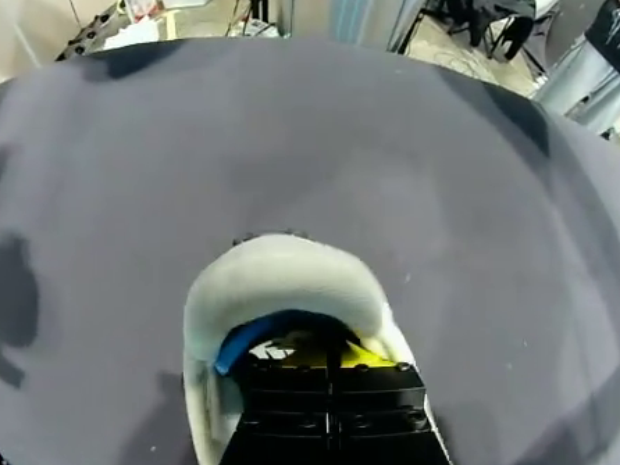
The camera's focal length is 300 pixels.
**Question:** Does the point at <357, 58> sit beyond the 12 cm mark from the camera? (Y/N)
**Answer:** Y

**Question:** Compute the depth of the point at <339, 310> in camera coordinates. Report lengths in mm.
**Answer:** 85 mm

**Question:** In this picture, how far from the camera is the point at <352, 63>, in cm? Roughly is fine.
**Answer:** 25 cm

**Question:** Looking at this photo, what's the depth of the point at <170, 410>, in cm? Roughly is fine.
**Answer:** 14 cm

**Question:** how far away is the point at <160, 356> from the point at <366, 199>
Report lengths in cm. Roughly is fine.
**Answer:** 17 cm

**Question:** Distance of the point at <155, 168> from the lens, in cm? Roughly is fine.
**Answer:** 19 cm

